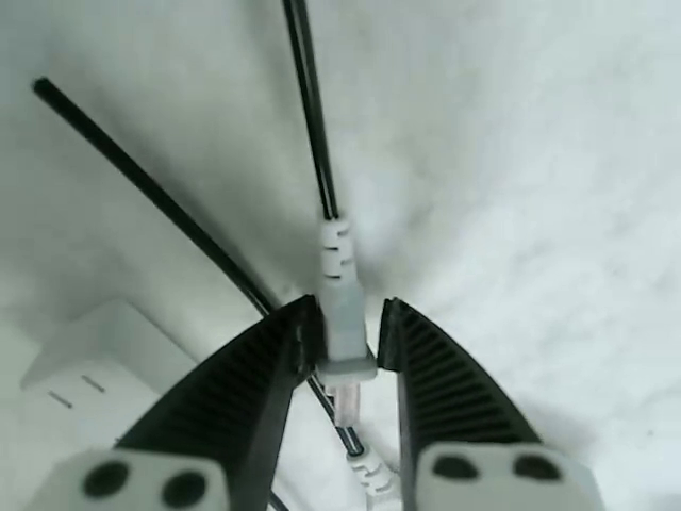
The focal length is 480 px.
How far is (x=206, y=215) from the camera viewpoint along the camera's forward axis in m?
0.122

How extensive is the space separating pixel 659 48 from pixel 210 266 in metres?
0.115

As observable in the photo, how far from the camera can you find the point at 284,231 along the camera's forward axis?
0.406ft

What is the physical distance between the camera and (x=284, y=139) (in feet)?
0.364

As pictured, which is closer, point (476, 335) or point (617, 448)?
point (476, 335)

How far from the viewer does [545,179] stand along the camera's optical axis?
0.113 metres

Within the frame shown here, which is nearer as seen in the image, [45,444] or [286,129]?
[286,129]

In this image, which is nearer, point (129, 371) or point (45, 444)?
point (129, 371)

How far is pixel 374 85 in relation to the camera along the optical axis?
0.104 meters

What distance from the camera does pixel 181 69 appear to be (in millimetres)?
104

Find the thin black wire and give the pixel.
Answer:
(310, 105)

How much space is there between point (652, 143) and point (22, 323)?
17.6 centimetres

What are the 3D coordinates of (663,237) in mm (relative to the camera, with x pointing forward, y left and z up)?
(120, -78, 4)

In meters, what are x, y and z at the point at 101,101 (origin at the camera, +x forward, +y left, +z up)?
(0.108, 0.056, 0.035)

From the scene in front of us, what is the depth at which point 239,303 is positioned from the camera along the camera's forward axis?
0.449 feet

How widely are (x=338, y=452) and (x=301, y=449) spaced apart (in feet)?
0.043

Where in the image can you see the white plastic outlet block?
(90,368)

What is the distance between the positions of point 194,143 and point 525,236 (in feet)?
0.275

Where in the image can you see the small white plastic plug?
(342, 285)

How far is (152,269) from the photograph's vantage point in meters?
0.132
